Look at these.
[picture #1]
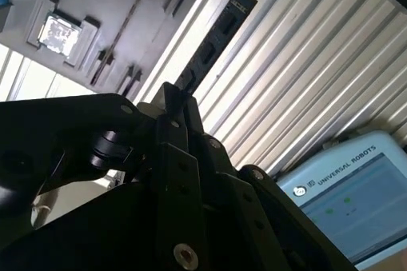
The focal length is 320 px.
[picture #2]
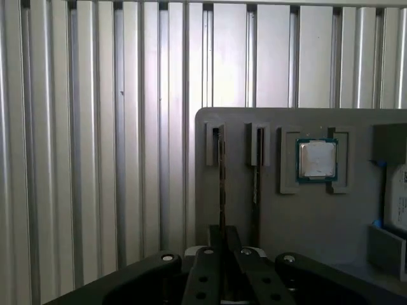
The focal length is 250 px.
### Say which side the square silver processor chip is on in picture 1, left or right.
Left

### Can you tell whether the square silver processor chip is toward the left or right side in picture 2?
Right

